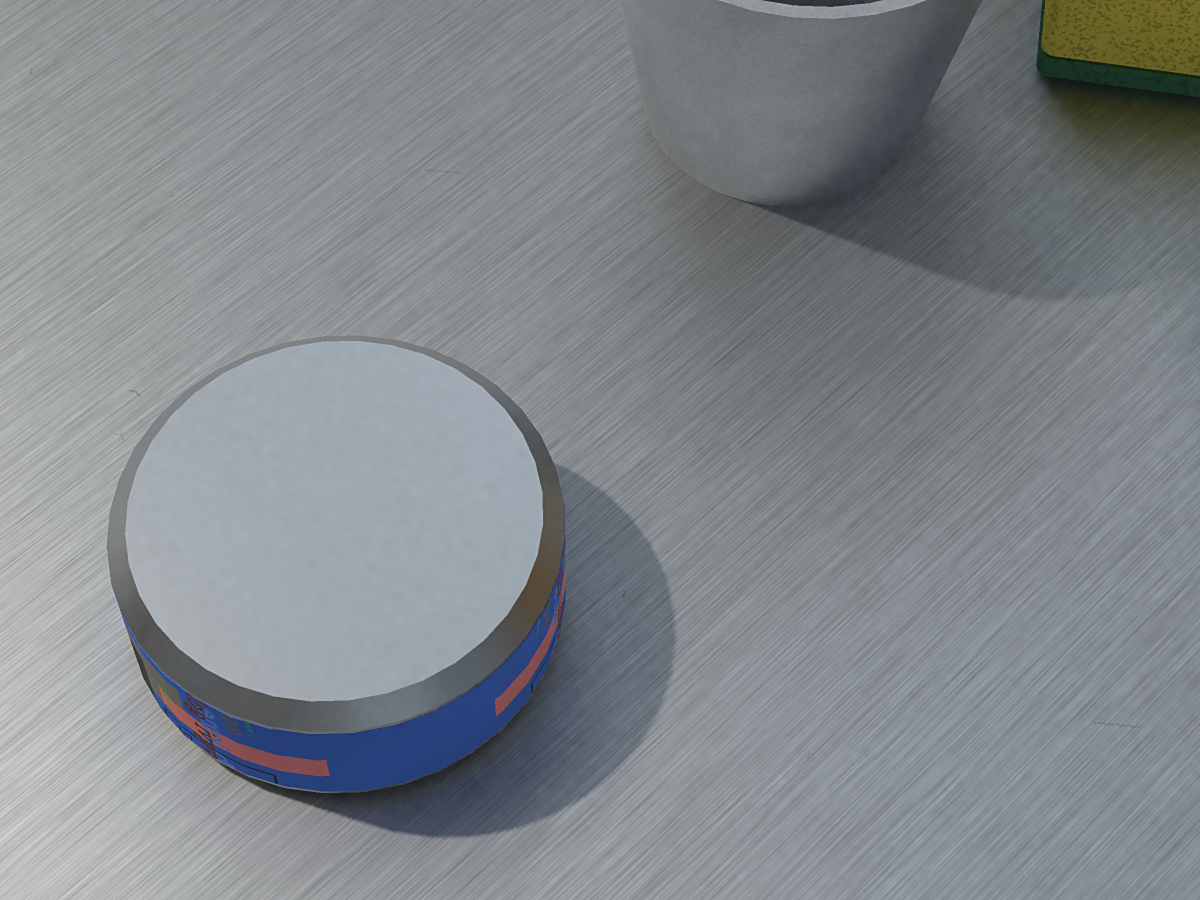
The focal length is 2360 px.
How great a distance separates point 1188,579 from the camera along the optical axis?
470 millimetres

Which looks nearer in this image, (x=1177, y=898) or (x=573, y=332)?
(x=1177, y=898)

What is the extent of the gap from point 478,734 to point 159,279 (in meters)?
0.133

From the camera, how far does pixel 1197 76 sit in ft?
1.744

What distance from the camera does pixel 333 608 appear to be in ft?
1.394

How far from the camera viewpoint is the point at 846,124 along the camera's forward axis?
0.487 meters

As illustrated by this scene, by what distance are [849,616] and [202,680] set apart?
0.129m

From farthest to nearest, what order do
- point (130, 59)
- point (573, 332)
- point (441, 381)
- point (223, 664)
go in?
1. point (130, 59)
2. point (573, 332)
3. point (441, 381)
4. point (223, 664)

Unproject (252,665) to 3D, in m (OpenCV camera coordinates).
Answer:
(-0.062, 0.038, 0.419)

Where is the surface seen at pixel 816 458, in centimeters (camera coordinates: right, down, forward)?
(4.4, 0.2, 48.4)

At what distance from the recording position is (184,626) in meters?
0.423

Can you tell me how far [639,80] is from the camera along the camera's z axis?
514mm

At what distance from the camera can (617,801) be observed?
0.444 meters

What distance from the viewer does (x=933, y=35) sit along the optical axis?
0.467m

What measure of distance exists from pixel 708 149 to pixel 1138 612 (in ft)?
0.437

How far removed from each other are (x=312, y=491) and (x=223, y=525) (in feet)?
0.057

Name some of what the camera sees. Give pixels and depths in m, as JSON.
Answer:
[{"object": "can", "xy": [340, 562], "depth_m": 0.430}]

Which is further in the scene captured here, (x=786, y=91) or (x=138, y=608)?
(x=786, y=91)
